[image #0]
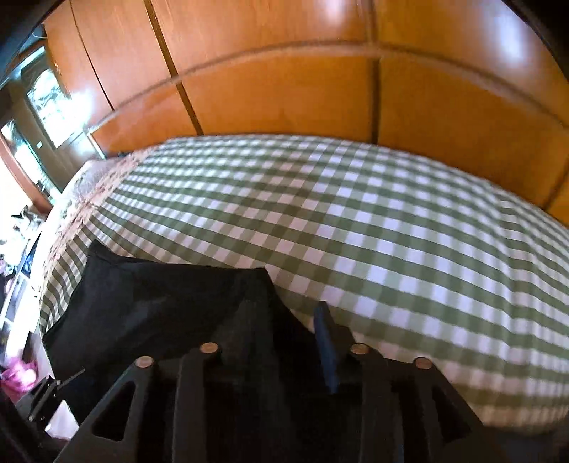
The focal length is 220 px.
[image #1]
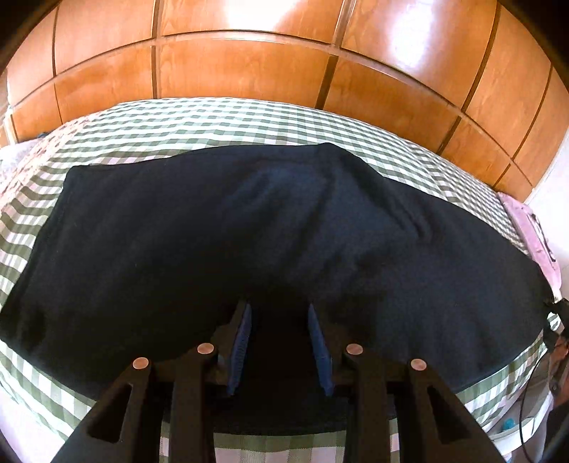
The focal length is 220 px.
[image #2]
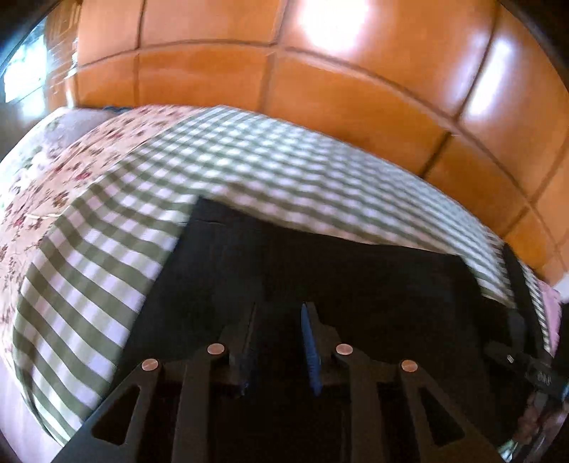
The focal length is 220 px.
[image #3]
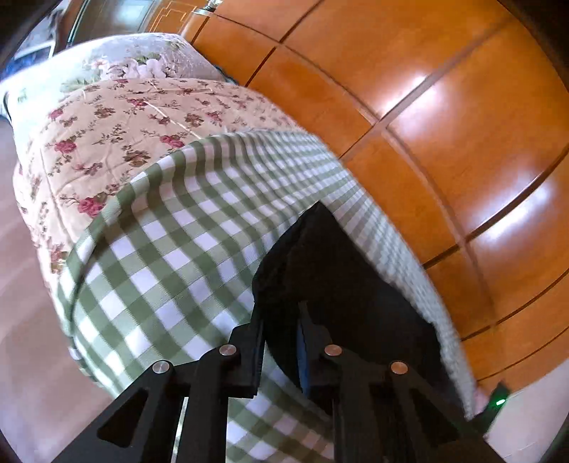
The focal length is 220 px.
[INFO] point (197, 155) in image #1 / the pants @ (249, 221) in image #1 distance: 8.6 cm
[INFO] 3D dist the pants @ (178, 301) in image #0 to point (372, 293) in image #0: 15.7 cm
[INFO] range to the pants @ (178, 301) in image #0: 15.9 cm
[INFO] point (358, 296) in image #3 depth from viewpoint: 22.1 cm
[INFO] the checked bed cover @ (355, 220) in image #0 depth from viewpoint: 20.8 cm
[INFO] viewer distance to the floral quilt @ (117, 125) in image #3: 15.8 cm
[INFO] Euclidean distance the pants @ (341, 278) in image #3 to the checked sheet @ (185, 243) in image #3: 15.4 cm
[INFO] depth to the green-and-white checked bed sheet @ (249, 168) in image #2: 27.0 cm
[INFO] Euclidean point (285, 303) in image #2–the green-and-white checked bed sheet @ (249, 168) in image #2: 19.3 cm
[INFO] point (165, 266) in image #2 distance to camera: 15.6 cm
